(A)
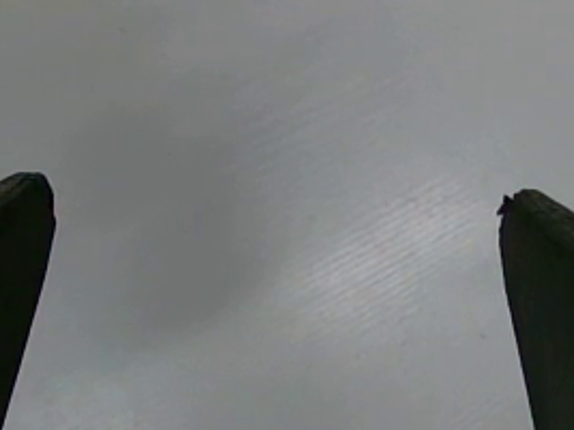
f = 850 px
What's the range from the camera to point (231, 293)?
Point (231, 293) sits about 333mm away.
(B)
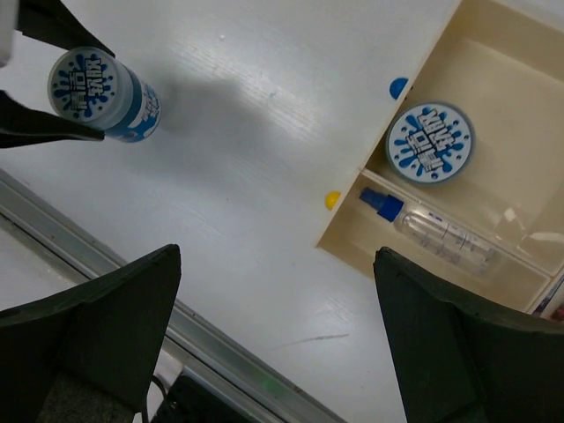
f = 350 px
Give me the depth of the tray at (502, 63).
The camera is 300mm from the tray at (502, 63).
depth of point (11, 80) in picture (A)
It's about 287mm away.
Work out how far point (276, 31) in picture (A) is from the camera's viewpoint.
Roughly 325mm from the viewpoint.
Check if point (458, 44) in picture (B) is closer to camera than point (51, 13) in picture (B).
Nope
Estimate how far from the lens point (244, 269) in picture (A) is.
Looks like 333mm.
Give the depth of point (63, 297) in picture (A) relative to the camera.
Somewhere near 306mm.
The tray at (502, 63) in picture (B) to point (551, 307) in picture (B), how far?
Around 227mm, point to point.
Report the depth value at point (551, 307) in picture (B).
That's 316mm.
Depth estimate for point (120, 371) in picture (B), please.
Its depth is about 98mm.
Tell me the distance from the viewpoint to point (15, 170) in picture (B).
It's roughly 432mm from the lens.
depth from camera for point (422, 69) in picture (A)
Approximately 356mm.
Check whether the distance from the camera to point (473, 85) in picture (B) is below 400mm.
Yep
